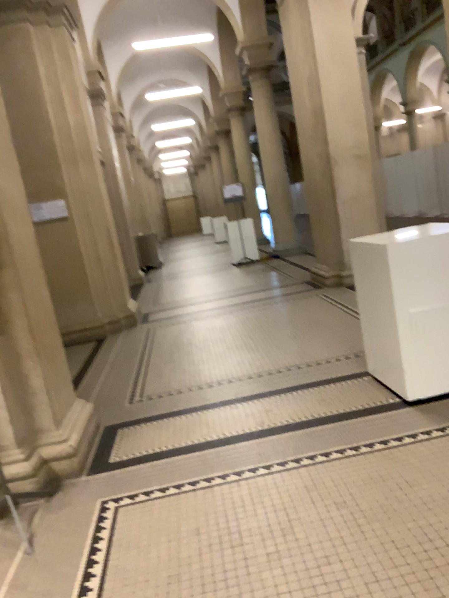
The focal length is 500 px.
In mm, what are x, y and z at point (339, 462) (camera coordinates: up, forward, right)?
(-835, 2543, 574)

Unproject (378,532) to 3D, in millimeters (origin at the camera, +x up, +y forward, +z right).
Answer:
(-937, 2004, 611)

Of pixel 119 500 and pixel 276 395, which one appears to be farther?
pixel 276 395

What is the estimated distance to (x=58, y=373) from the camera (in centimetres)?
313

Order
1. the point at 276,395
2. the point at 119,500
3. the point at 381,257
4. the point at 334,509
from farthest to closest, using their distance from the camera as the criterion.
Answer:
1. the point at 276,395
2. the point at 381,257
3. the point at 119,500
4. the point at 334,509

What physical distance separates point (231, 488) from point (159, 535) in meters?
0.43

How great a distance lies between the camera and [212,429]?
3.20 meters

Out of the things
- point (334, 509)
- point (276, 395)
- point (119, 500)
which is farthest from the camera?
point (276, 395)

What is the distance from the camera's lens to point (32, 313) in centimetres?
299

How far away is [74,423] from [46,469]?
1.23 feet

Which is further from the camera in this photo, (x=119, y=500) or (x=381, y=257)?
(x=381, y=257)

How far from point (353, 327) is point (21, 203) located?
3179mm

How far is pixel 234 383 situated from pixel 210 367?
527mm

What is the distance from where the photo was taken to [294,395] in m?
3.51

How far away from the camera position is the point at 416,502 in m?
2.14

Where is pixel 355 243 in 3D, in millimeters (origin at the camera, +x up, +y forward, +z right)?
(340, 3146, 812)

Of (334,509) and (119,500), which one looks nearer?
(334,509)

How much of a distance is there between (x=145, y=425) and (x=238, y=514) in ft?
4.39

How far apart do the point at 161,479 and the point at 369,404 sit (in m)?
1.35

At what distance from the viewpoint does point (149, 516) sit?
239cm

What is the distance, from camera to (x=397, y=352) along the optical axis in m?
2.99

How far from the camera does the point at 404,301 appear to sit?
2918mm

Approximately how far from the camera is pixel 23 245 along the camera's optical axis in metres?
2.97
